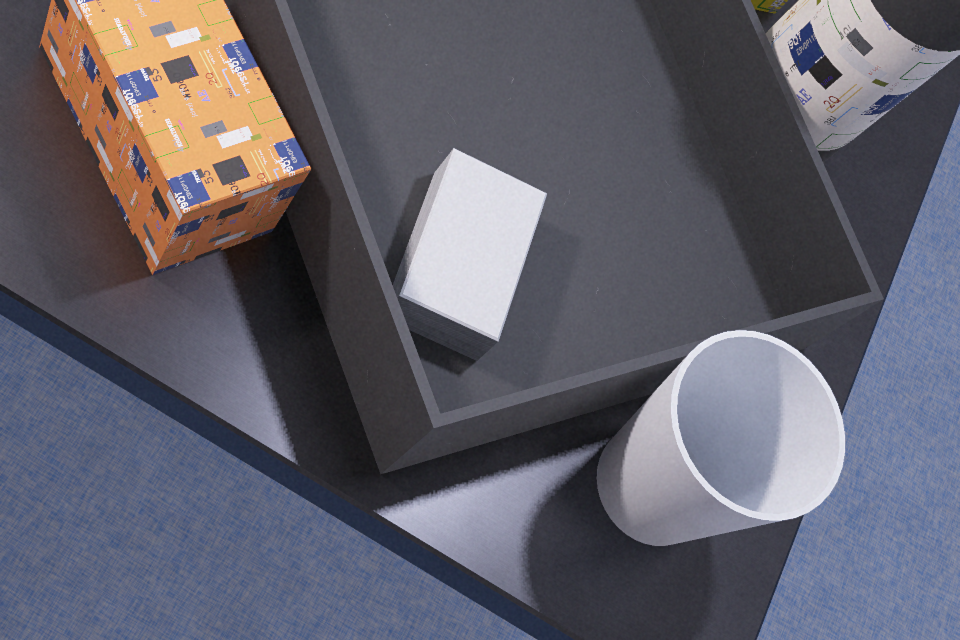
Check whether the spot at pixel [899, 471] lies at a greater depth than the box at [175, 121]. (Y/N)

Y.

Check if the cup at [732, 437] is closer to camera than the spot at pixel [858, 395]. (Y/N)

Y.

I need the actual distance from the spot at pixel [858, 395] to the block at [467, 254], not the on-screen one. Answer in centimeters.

113.2 centimetres.

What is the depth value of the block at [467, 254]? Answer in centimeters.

79.0 centimetres.

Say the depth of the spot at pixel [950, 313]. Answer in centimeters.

192.1 centimetres.

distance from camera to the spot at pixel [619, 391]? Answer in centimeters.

79.4 centimetres.

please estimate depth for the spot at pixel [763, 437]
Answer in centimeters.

78.9 centimetres.

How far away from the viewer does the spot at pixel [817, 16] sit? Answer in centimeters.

82.4 centimetres.

